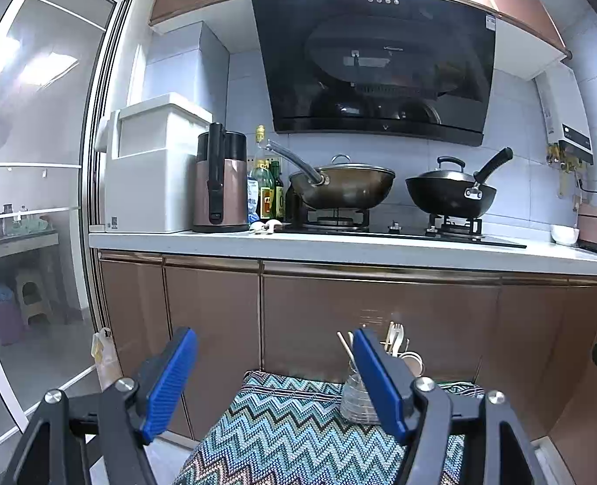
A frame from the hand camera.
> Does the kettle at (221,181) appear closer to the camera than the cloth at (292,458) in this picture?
no
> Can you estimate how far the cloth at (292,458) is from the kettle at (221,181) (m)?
0.584
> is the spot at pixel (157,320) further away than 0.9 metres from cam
no
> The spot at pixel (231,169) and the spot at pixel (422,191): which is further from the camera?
spot at pixel (422,191)
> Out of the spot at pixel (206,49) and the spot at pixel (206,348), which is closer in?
spot at pixel (206,348)
